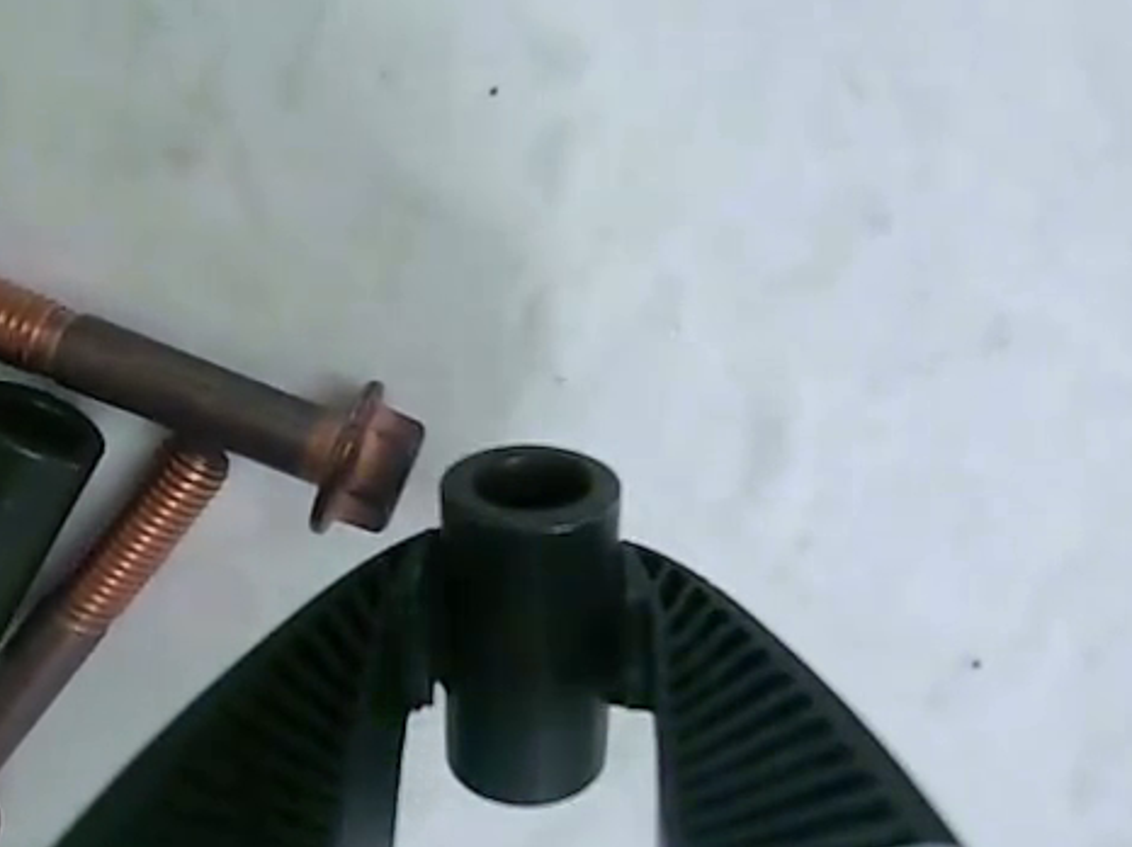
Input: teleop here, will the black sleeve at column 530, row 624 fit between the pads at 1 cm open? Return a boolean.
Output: false
